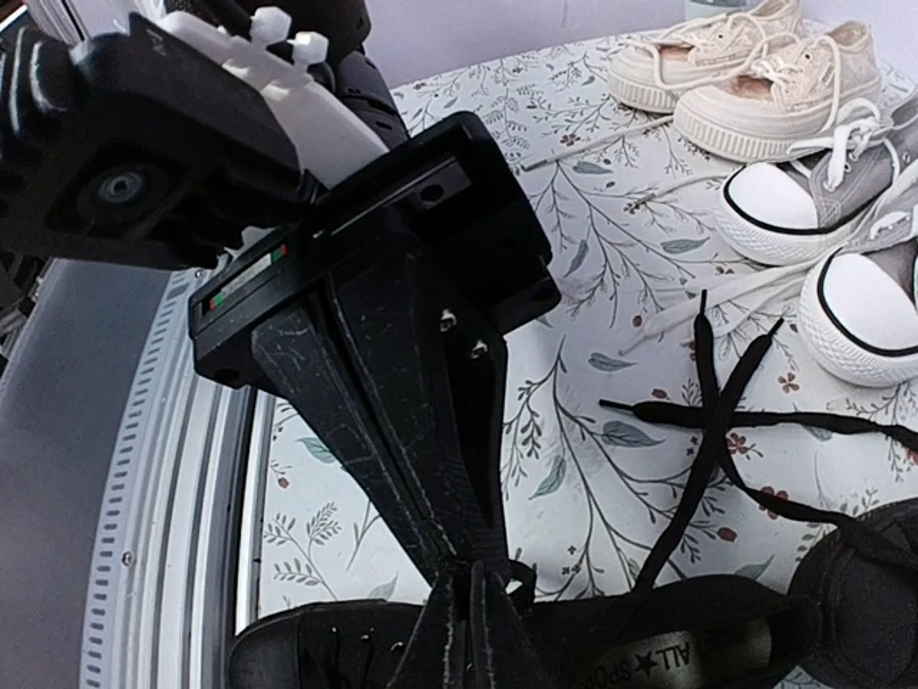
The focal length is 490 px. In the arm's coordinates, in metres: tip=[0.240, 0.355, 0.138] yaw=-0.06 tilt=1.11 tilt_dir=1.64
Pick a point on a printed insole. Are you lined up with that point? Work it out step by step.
Printed insole: at (683, 659)
Spot straight below the gripper: (541, 625)
Error right in the image ≈ 0.060 m
Error up in the image ≈ -0.024 m
Image right, in the arm's axes = (cos(yaw), sin(yaw)) = (cos(-0.06), sin(-0.06)) = (0.998, -0.060)
Image up, in the arm's axes = (-sin(yaw), cos(yaw)) = (0.060, 0.998)
Move = error right * image right + error up * image up = 0.060 * (0.998, -0.060) + (-0.024) * (0.060, 0.998) = (0.058, -0.028) m
Target = tip + move = (0.240, 0.355) + (0.058, -0.028) = (0.298, 0.327) m
Distance to move = sqrt(0.058^2 + (-0.028)^2) = 0.064 m
Lined up (within 0.02 m)? 0.064 >= 0.02, so no
